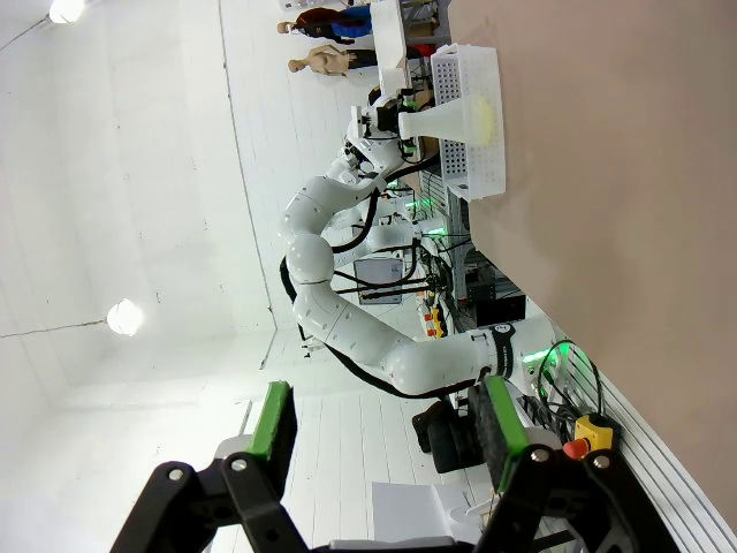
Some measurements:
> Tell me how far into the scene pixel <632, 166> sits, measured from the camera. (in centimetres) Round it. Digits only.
35
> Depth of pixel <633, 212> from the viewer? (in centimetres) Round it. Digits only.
37
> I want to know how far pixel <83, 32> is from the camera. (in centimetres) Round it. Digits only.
343
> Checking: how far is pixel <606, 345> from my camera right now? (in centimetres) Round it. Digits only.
46
